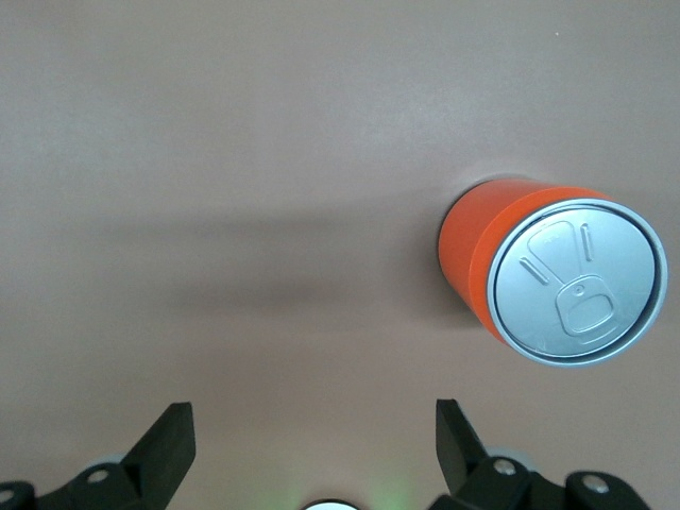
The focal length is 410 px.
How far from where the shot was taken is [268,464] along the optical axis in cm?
68.4

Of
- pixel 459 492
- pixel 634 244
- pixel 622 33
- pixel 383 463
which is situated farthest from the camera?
pixel 383 463

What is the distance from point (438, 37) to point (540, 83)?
145 mm

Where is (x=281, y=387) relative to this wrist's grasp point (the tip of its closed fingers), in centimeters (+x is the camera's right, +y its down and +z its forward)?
(-8.7, 14.7, 48.5)

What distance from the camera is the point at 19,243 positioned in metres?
0.612

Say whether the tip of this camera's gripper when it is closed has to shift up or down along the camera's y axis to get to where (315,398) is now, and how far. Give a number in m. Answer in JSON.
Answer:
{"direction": "down", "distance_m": 0.166}

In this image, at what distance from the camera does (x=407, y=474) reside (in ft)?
2.218

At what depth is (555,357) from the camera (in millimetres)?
404

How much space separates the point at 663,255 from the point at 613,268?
4.7 cm

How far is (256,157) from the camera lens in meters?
0.568

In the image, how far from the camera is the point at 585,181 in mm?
555

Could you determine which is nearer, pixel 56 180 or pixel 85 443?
pixel 56 180

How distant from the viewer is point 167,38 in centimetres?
53.7

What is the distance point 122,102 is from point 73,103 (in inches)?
2.73

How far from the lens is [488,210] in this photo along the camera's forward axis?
0.438 meters

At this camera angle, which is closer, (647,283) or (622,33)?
(647,283)

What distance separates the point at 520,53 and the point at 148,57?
48.7 cm

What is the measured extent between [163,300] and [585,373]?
0.653m

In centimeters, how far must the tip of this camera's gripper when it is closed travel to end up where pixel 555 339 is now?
31.9

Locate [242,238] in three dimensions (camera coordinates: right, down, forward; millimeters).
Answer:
(-145, -26, 596)

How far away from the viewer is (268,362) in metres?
0.640

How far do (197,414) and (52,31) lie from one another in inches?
23.21

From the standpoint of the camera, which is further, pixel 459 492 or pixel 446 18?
pixel 446 18

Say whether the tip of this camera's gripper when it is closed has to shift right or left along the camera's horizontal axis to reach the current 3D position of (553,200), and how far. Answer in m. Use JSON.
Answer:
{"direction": "right", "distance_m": 0.203}

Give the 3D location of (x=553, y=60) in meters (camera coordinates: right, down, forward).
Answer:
(0.270, -0.252, 0.523)

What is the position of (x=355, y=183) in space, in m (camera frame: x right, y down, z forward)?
(0.018, -0.102, 0.570)

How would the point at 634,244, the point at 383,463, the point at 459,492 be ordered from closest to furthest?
the point at 459,492
the point at 634,244
the point at 383,463
